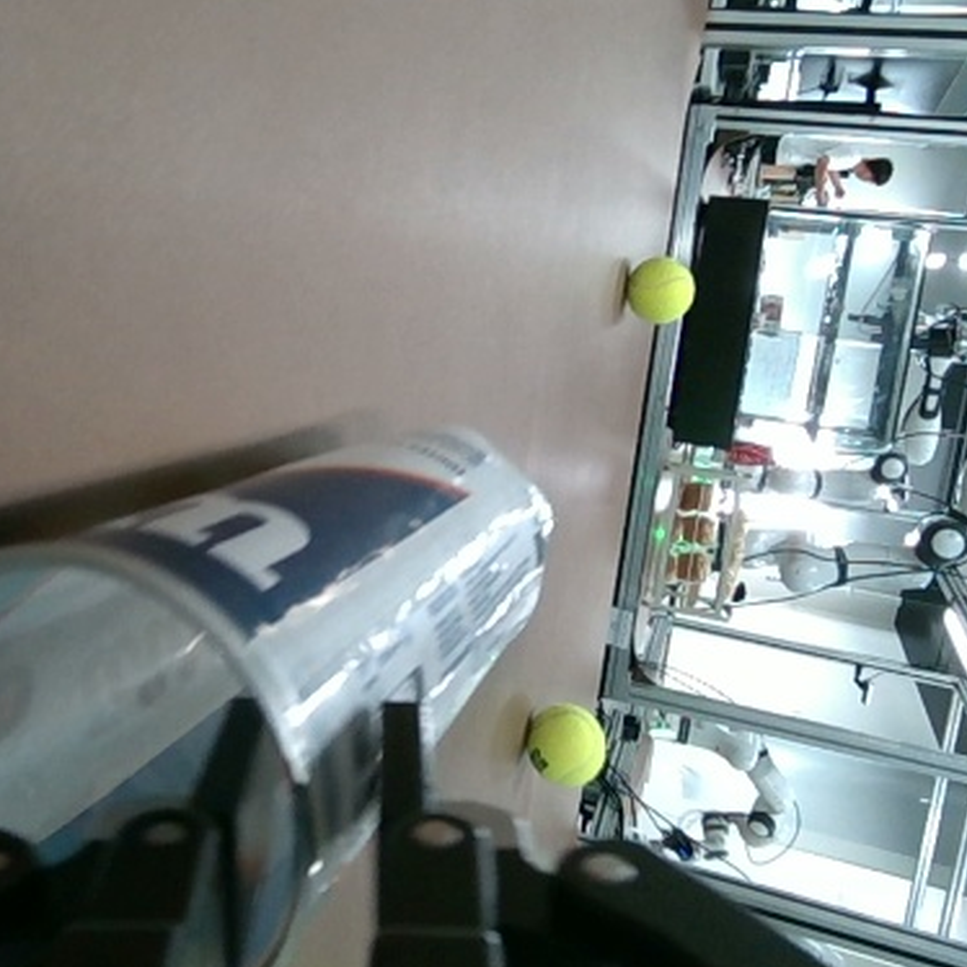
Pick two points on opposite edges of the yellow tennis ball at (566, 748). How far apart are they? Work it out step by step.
Real size ≈ 6.6 cm
Opposite edges: (566, 704), (566, 784)
Apparent size = 784 - 704 = 80 px
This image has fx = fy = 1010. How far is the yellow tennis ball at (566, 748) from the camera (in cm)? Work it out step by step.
Distance from the camera = focal length * real size / apparent size = 1010 * 6.6 / 80 = 83.3 cm
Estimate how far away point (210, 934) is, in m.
0.120
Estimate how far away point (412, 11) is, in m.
0.331
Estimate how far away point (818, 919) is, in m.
1.391
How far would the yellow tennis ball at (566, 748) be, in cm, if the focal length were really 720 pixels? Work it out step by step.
Distance from the camera = focal length * real size / apparent size = 720 * 6.6 / 80 = 59.4 cm
